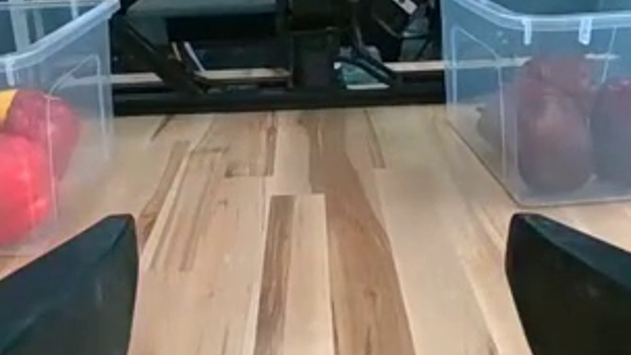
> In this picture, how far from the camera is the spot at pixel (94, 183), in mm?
about 592 millimeters
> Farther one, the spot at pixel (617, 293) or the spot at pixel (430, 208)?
the spot at pixel (430, 208)
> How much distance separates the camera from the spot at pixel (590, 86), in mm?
about 483 millimeters
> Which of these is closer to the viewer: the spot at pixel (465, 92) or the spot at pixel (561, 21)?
the spot at pixel (561, 21)
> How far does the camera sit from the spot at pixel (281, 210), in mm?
about 537 millimeters
